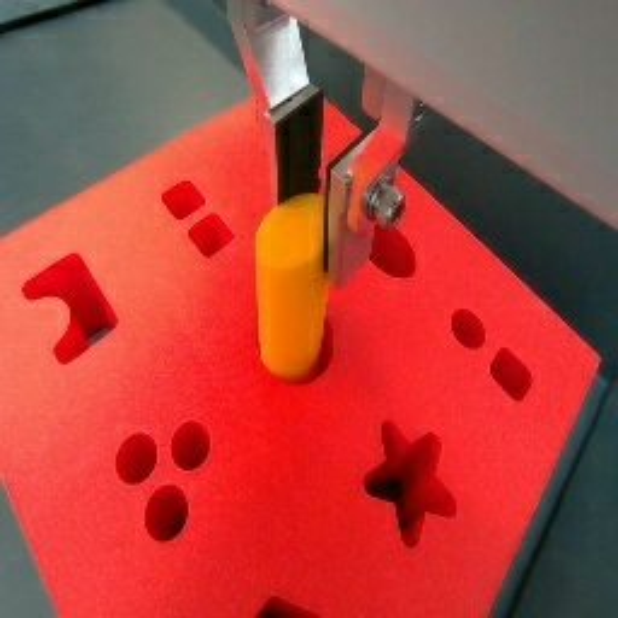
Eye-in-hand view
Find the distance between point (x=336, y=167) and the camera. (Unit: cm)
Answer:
11.0 centimeters
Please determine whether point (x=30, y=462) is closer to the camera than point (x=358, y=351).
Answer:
yes
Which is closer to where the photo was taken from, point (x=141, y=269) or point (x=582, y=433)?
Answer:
point (x=141, y=269)
